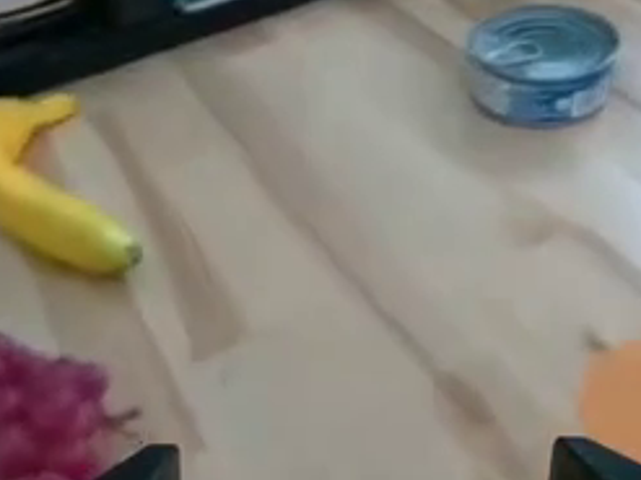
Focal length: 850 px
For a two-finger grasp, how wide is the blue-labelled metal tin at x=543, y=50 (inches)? about 3.2 inches
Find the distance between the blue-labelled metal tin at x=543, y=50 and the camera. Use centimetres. about 48.5 centimetres
